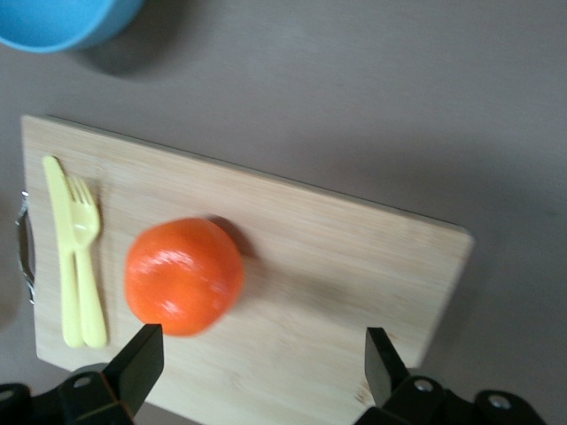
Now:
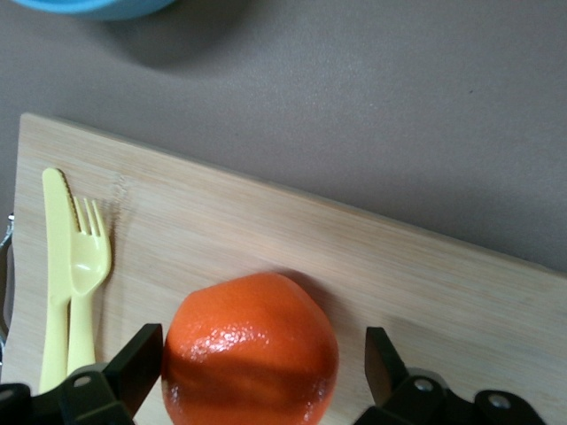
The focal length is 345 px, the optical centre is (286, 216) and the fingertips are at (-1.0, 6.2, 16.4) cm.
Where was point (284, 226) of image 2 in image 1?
[215, 189]
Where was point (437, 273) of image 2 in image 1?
[320, 217]
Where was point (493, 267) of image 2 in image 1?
[356, 211]
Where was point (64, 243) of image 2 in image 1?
[65, 211]
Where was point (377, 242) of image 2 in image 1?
[278, 197]
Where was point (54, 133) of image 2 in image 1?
[47, 129]
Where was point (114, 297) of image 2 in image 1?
[106, 248]
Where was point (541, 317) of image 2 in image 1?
[390, 244]
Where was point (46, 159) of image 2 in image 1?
[44, 149]
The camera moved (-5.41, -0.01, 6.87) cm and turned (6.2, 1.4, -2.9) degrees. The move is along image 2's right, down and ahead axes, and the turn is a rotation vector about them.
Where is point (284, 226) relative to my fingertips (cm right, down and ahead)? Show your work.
In image 1: (215, 189)
Lens distortion: small
With the camera's turn undone = (215, 189) rotated by (-6.2, -1.4, 2.9) degrees = (207, 223)
Disparity in x = 207 - 284 = -77 px
Pixels from centre = 207 - 286 = -79 px
Depth = (focal length * move right - pixels from centre * move ahead) / disparity = (345 * (-5.41) - (-79) * 6.87) / (-77) = (-1866.45 - (-542.73)) / (-77) = -1323.72 / (-77) = 17.2 cm
Right of the camera = (x - centre x) * depth / focal length = (284 - 286) * 17.2 / 345 = -0.1 cm
Down from the camera = (y - centre y) * depth / focal length = (226 - 216) * 17.2 / 345 = 0.5 cm
From the fingertips = (right, down, depth) - fingertips = (-0.1, 0.5, 17.2) - (-1.0, 6.2, 16.4) = (0.9, -5.7, 0.8) cm
Between the fingers? no
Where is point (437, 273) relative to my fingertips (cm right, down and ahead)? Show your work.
In image 1: (320, 217)
Lens distortion: small
With the camera's turn undone = (320, 217) rotated by (-6.2, -1.4, 2.9) degrees = (311, 256)
Disparity in x = 311 - 437 = -126 px
Pixels from centre = 311 - 286 = 25 px
Depth = (focal length * move right - pixels from centre * move ahead) / disparity = (345 * (-5.41) - 25 * 6.87) / (-126) = (-1866.45 - 171.75) / (-126) = -2038.2 / (-126) = 16.2 cm
Right of the camera = (x - centre x) * depth / focal length = (437 - 286) * 16.2 / 345 = 7.1 cm
Down from the camera = (y - centre y) * depth / focal length = (273 - 216) * 16.2 / 345 = 2.7 cm
From the fingertips = (right, down, depth) - fingertips = (7.1, 2.7, 16.2) - (-1.0, 6.2, 16.4) = (8.1, -3.5, -0.2) cm
Between the fingers? no
